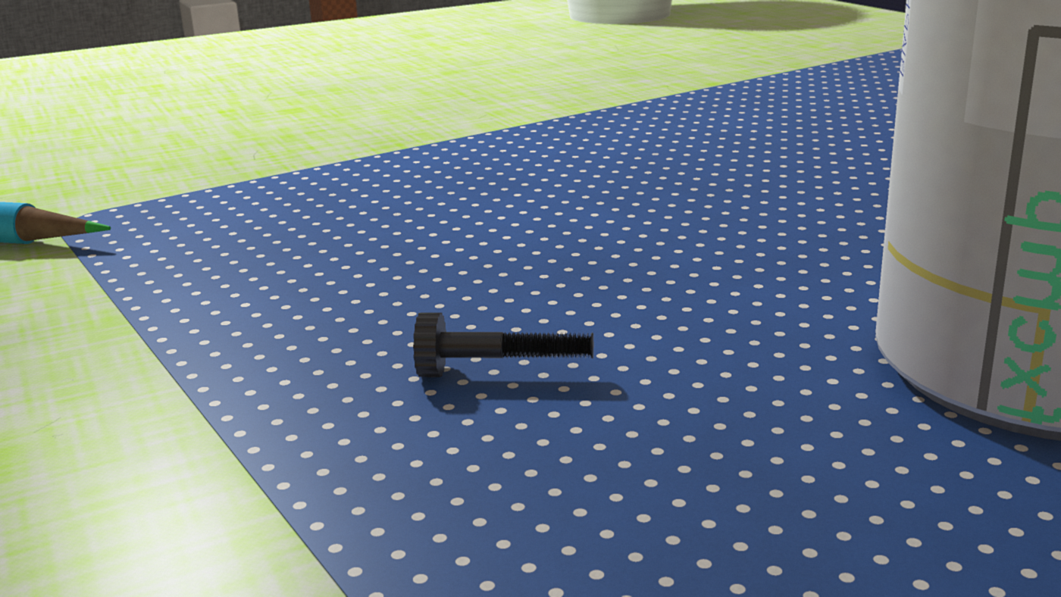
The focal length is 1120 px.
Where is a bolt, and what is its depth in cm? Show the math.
Location: (486, 345)
Endpoints: (413, 345), (593, 345)
Size in the image = 593 − 413 = 180 px
True size ≈ 3.9 cm
Depth = focal length × true size / size in the image = 1120 × 3.9 / 180 = 24.3 cm
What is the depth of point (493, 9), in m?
0.726
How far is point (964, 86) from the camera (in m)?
0.201
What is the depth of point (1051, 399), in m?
0.208
